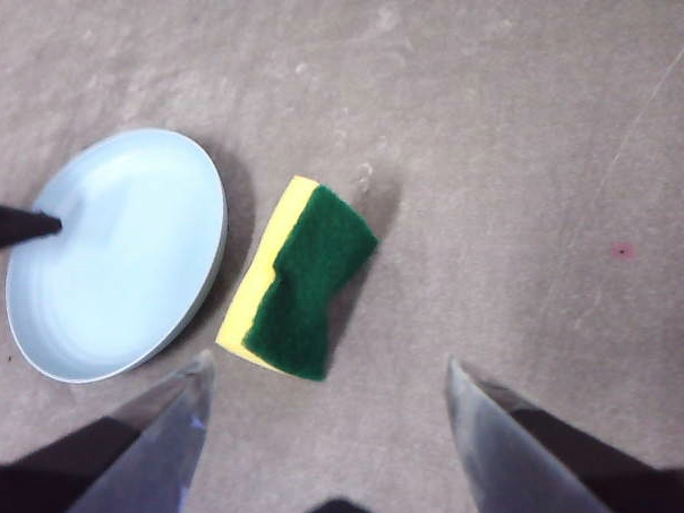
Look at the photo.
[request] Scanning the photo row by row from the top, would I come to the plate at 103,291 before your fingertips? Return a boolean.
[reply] True
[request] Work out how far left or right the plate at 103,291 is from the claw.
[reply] 7.0 in to the left
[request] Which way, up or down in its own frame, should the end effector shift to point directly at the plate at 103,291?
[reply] Down
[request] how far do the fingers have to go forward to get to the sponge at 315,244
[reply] 6.0 in
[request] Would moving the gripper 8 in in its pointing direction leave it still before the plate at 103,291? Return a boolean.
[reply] True
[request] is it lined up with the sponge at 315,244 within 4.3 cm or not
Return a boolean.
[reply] True
